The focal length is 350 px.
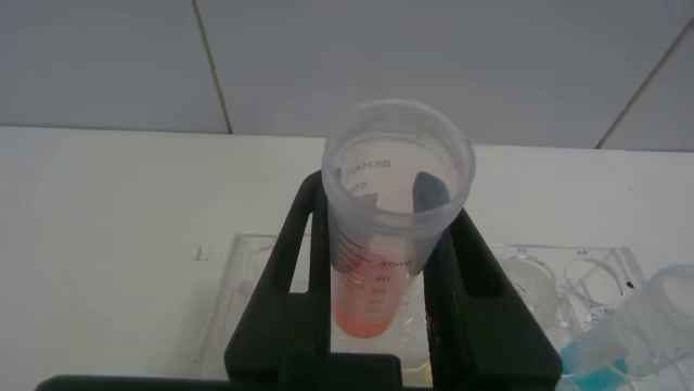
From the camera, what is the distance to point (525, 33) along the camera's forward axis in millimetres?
292

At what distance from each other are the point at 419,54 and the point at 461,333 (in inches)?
11.32

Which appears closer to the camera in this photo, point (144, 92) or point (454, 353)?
point (454, 353)

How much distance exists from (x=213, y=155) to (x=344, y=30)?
18.0 cm

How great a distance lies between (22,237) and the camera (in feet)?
0.962

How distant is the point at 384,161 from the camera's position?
0.376ft

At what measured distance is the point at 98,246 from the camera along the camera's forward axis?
28.9 centimetres

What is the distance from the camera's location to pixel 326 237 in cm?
10.0

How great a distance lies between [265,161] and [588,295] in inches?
12.09

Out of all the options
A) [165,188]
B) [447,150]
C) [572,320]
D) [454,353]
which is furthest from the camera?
[165,188]

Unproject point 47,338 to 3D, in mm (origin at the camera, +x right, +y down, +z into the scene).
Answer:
(-205, 96, 240)

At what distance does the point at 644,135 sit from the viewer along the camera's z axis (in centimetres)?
36.6

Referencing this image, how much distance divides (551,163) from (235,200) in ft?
1.060

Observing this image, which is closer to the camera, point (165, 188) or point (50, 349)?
point (50, 349)

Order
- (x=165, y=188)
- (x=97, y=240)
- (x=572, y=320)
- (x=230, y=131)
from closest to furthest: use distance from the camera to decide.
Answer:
(x=572, y=320) < (x=97, y=240) < (x=165, y=188) < (x=230, y=131)

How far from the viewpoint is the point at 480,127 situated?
0.367 metres

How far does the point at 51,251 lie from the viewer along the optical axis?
28.5 cm

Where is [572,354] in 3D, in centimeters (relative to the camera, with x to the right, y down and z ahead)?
(13.1, 8.9, 20.1)

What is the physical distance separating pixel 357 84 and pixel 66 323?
0.987 ft

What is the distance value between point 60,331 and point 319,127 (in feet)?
0.902

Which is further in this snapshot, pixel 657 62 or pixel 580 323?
pixel 657 62

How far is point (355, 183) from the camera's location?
0.380 feet

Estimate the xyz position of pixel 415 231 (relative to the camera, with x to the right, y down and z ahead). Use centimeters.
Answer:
(1.8, 0.8, 8.7)
